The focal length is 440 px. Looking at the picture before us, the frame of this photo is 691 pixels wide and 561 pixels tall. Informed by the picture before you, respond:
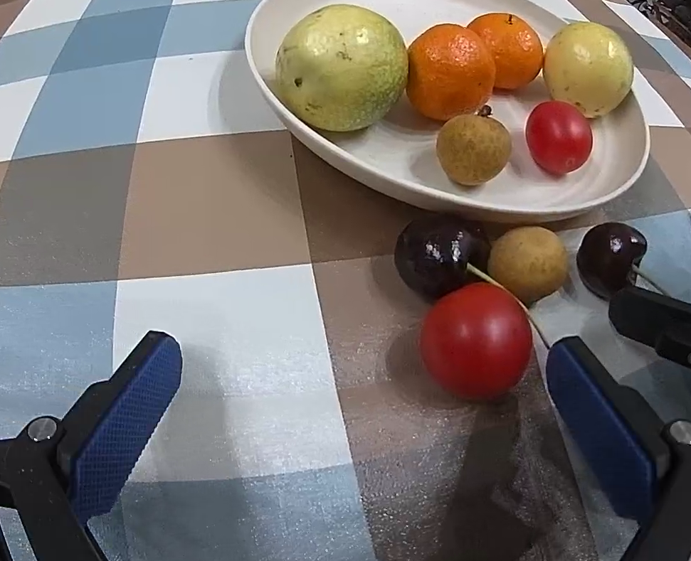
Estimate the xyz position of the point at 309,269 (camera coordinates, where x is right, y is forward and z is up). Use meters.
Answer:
(-0.012, 0.151, 0.004)

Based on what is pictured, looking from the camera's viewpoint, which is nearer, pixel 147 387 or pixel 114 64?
pixel 147 387

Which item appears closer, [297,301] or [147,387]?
[147,387]

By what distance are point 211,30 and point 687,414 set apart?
309 millimetres

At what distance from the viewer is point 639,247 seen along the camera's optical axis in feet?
0.451

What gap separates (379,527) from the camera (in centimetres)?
11.2

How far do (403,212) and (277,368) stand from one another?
7.7 centimetres

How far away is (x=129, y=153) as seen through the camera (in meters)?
0.167

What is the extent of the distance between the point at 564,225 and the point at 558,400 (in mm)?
97

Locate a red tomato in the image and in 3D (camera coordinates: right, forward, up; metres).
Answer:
[475,341], at (0.034, 0.111, -0.017)

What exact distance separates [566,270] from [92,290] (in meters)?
0.163

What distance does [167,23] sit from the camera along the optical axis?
218 mm

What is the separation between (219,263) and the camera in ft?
0.484

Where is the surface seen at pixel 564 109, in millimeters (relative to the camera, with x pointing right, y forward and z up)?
(92, 157, 69)

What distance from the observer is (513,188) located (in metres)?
0.170

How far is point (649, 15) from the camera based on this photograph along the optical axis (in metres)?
1.258

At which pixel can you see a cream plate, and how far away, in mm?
(617, 183), 156 mm

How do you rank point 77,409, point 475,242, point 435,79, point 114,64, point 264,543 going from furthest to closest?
point 114,64, point 435,79, point 475,242, point 264,543, point 77,409

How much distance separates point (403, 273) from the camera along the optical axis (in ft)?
0.464

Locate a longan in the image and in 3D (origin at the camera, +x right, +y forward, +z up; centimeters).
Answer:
[527,262], at (5.8, 13.1, 0.4)
